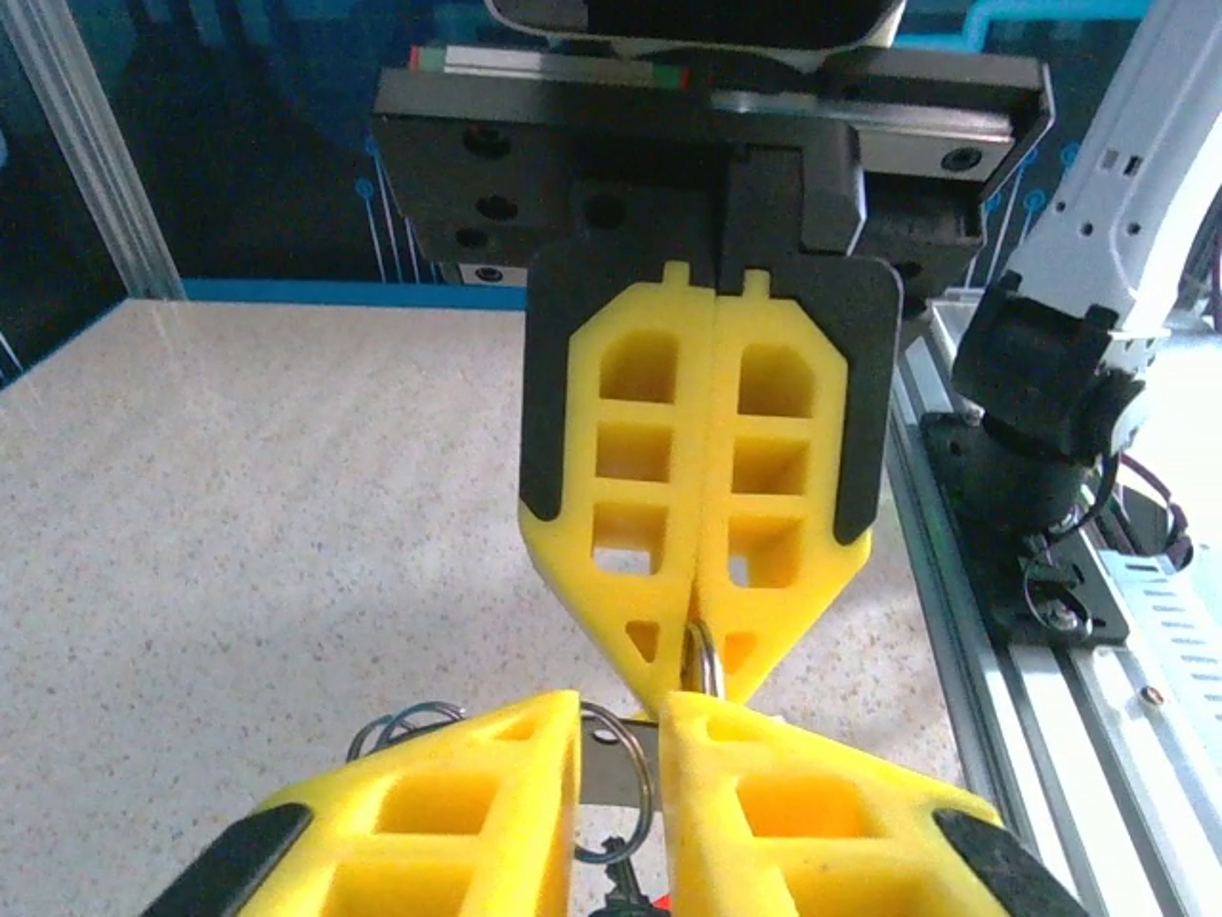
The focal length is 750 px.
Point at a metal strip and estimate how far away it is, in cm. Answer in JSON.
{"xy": [125, 237], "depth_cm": 73.7}
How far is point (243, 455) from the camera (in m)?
0.530
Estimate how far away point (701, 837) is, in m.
0.061
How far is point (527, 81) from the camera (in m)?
0.104
